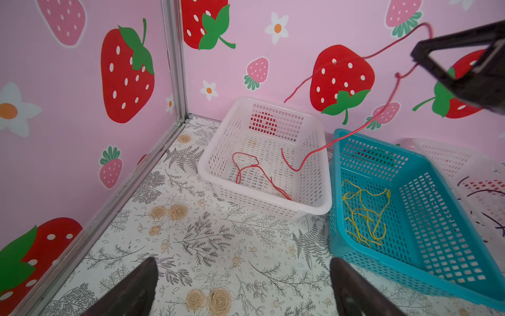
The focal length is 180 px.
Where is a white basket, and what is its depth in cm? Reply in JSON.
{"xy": [260, 127], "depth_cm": 59.7}
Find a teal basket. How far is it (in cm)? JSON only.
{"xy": [432, 255], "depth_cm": 36.8}
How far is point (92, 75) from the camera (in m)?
0.315
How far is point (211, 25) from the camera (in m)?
0.486
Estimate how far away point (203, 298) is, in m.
0.291
